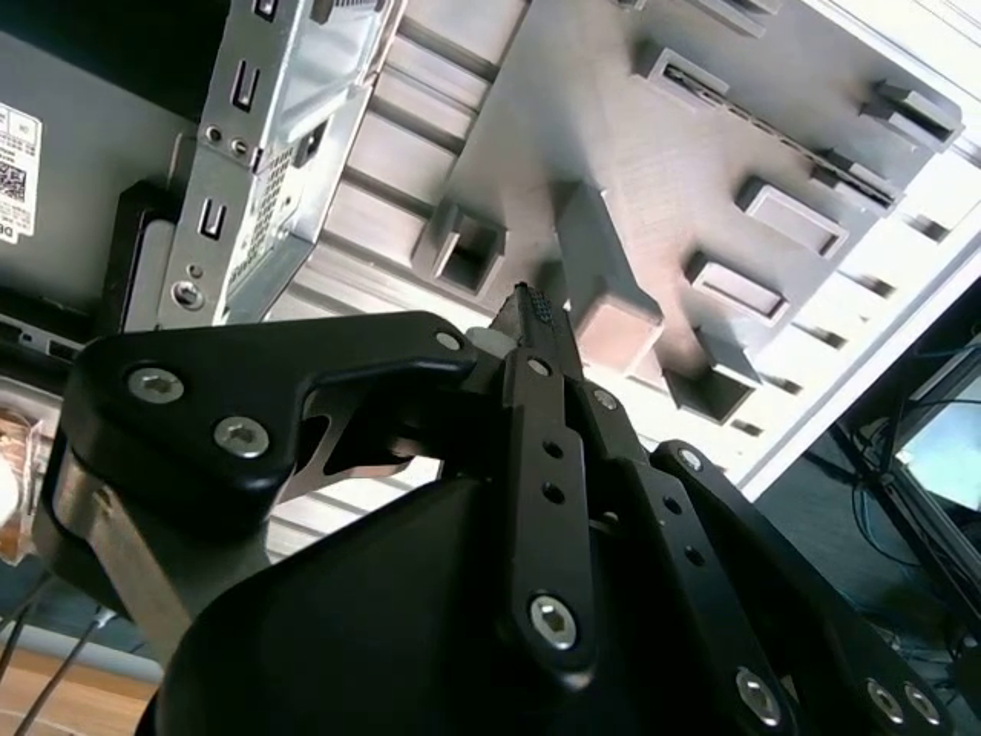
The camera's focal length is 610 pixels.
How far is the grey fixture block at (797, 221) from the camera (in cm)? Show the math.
True size ≈ 6.2 cm
Edges: (743, 190), (840, 245)
Size in the image = √((840 - 743)² + (245 - 190)²) = 112 px
Depth = focal length × true size / size in the image = 610 × 6.2 / 112 = 33.8 cm
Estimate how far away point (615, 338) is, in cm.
21.2
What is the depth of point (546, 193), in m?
0.326
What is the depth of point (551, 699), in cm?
6.2
